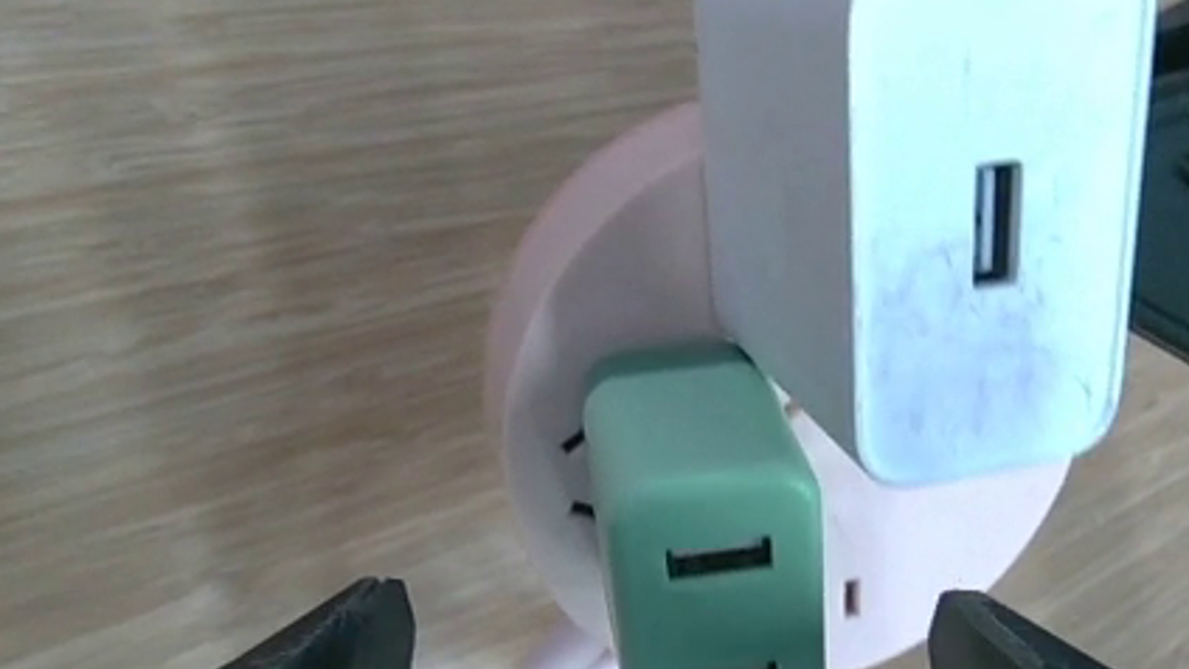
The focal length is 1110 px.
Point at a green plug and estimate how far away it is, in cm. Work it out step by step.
Position in the image: (706, 496)
Endpoints: (604, 558), (821, 528)
Apparent size = sqrt((821 - 604)**2 + (558 - 528)**2) = 219 px
Physical size ~ 2.4 cm
Distance = focal length * physical size / apparent size = 1110 * 2.4 / 219 = 12.2 cm
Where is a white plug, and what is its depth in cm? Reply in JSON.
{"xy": [926, 99], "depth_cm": 10.3}
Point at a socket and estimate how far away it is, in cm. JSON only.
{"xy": [608, 276], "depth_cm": 15.4}
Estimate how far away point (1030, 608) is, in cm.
41.5
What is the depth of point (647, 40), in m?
0.31
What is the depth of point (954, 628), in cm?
13.9
